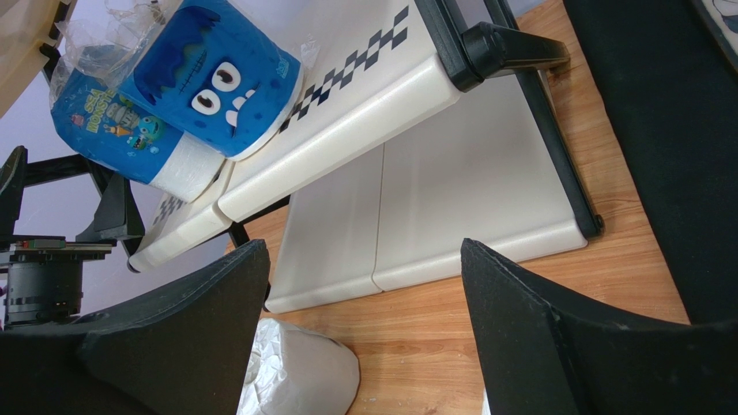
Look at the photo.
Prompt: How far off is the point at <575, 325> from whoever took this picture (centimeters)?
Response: Roughly 6.6 centimeters.

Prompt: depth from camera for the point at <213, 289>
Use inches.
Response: Somewhere near 3.9 inches.

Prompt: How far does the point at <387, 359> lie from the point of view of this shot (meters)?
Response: The depth is 0.410 meters.

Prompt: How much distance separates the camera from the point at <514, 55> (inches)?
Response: Looks like 7.7 inches.

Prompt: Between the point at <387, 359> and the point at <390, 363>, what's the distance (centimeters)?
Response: 0.6 centimeters

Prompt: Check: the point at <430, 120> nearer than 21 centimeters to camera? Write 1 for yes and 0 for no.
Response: 0

